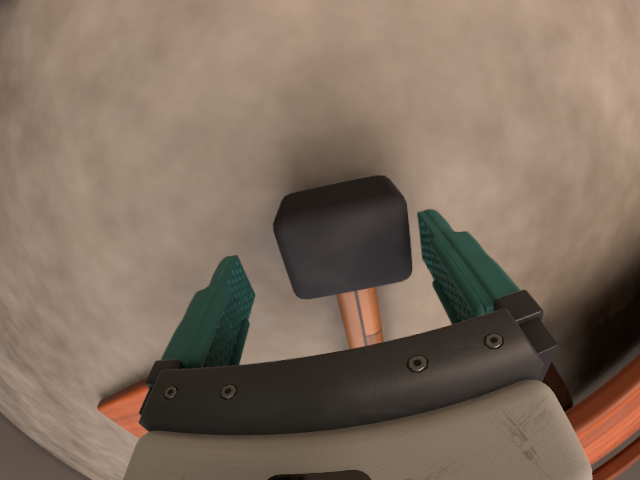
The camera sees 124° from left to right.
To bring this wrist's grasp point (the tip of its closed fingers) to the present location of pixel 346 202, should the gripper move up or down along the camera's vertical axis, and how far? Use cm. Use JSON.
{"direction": "up", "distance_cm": 2.7}

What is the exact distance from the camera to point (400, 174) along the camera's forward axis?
194 millimetres

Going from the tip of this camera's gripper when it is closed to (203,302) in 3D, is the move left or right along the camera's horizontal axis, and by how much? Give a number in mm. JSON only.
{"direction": "left", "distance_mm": 55}

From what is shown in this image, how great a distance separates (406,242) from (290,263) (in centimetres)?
6.3

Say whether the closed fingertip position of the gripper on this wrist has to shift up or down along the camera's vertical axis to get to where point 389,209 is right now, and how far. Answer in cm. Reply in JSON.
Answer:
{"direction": "up", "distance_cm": 2.4}

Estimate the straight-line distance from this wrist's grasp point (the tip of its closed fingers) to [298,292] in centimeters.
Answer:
3.1

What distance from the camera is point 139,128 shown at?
0.177 metres

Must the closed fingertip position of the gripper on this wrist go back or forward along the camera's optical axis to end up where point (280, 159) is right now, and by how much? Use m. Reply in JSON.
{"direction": "forward", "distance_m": 0.037}

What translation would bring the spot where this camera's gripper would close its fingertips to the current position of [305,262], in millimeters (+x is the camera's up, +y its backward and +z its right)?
(-3, -3, -13)

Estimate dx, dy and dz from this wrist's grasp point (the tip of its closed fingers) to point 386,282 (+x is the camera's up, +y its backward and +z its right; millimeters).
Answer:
(-15, -10, 32)

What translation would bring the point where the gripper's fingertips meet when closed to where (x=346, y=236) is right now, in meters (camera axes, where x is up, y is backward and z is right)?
(0.010, 0.004, 0.008)

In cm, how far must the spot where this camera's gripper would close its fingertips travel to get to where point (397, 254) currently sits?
3.6

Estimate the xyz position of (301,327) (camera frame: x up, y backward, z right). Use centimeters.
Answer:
(-7.8, -25.7, -1.7)

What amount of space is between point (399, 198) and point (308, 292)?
7.2 cm

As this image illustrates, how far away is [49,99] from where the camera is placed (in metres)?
0.157

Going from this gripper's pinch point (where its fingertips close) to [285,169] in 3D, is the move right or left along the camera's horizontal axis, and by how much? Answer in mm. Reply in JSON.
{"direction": "left", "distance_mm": 29}

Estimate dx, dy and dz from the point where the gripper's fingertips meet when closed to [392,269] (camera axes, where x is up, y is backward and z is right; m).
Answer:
(-0.007, -0.005, 0.034)

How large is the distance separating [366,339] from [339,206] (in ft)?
0.421

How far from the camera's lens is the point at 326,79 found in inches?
6.55

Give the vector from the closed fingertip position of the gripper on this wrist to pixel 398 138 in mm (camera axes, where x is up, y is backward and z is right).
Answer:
(76, -30, 46)
